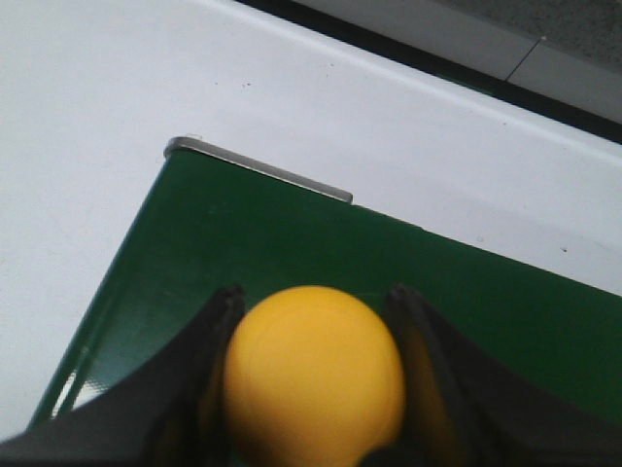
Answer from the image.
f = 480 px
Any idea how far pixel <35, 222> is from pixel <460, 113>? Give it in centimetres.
~26.5 centimetres
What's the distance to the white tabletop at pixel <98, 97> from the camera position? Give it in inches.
~11.0 inches
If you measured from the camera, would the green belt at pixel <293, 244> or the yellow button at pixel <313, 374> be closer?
The yellow button
